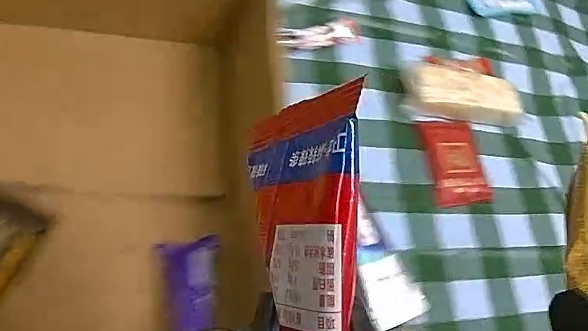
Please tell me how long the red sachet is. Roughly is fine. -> 3 inches
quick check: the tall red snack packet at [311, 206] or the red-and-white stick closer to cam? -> the tall red snack packet
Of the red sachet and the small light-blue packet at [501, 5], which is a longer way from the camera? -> the small light-blue packet
